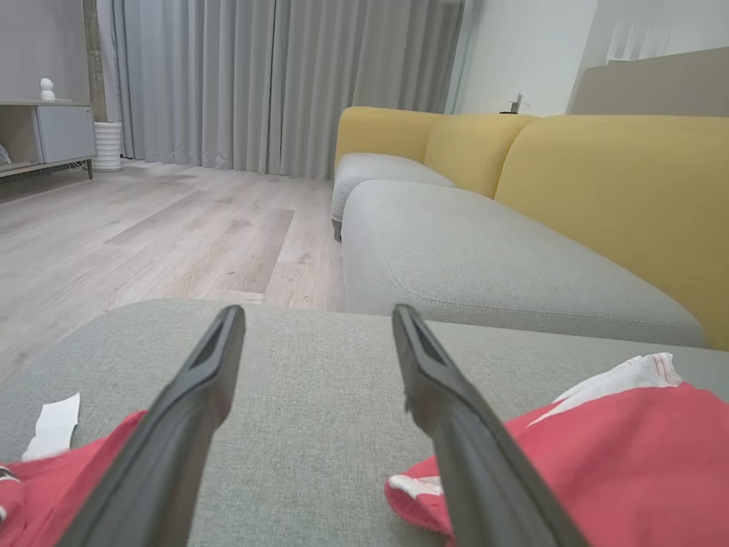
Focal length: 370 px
Which is farther from the spot the photo was taken from, the surface at (326, 178) or the surface at (599, 362)?
Answer: the surface at (326, 178)
Give the 3D distance separating the surface at (52, 523) and the surface at (326, 178). Give it in inches.
Answer: 147.1 inches
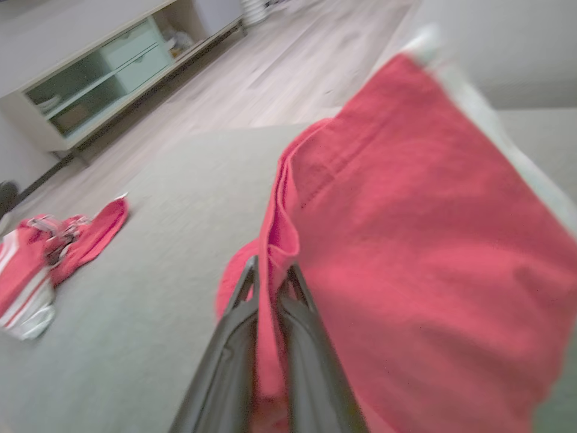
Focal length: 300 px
Which is farther from the spot the photo was taken from, the surface at (140, 108) or the surface at (293, 100)?
Answer: the surface at (140, 108)
Give the 3D distance separating the surface at (5, 118) and the surface at (567, 391). Give it in inches.
Answer: 97.1 inches
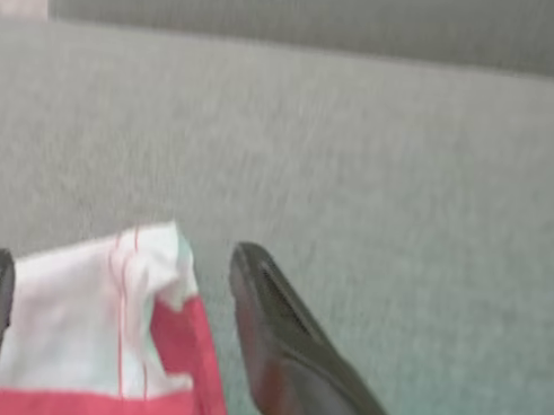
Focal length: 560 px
Which is farther from the spot the photo was taken from, the surface at (212, 169) or the surface at (395, 291)?
Answer: the surface at (212, 169)
Give the 3D distance separating the surface at (395, 291) and the surface at (282, 162). Give it in inches.
Answer: 1.9 inches
